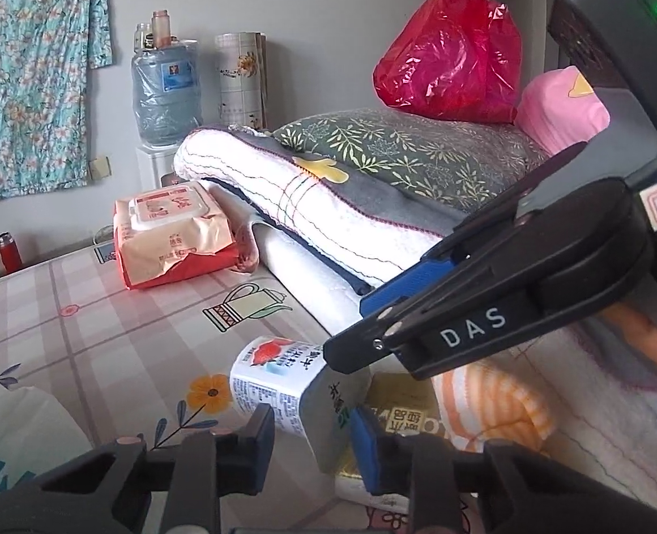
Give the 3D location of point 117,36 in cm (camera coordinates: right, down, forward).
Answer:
(-86.9, -101.1, 145.5)

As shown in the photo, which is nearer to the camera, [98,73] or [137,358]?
[137,358]

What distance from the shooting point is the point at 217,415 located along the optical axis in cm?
26.5

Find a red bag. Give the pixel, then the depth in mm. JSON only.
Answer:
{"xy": [451, 52], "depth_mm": 590}

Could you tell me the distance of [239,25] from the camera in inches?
67.69

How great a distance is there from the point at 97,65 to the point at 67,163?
0.45 metres

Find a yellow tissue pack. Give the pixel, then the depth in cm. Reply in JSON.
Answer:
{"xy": [402, 410], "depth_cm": 21.7}

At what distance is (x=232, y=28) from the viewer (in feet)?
5.61

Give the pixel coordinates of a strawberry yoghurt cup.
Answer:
[277, 381]

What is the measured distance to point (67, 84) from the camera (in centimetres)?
142.1

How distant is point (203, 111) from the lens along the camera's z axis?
5.617ft

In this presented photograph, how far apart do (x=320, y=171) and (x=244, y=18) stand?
1720mm

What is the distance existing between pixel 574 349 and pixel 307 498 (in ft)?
0.60

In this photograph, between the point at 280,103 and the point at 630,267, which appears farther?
the point at 280,103

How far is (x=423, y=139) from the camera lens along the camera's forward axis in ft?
1.68

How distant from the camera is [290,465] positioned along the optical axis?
0.721ft

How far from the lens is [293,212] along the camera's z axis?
41.4cm

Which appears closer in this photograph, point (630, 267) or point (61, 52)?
point (630, 267)

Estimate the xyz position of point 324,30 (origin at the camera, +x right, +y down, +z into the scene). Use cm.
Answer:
(-0.7, -122.4, 195.5)

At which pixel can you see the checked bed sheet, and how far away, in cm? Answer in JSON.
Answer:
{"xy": [93, 324], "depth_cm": 35.8}

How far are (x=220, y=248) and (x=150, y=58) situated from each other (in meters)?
1.39
